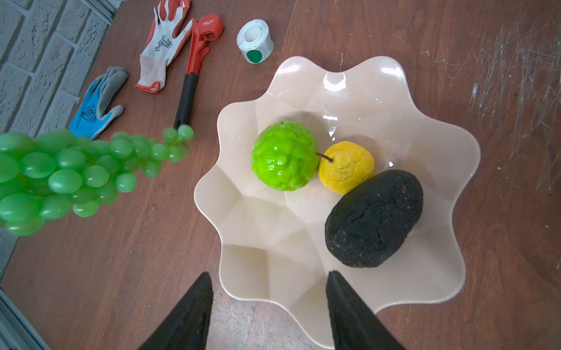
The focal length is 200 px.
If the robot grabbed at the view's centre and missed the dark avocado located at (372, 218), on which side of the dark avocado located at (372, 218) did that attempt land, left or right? left
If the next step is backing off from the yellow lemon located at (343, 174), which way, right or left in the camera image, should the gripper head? left
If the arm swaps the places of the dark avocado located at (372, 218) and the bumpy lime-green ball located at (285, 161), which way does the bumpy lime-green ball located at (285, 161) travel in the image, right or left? right
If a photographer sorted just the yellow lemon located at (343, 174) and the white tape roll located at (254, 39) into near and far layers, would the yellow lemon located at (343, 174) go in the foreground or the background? the foreground
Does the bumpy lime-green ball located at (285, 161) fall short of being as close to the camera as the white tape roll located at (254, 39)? no
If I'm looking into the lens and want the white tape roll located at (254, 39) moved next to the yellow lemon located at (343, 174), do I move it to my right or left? left
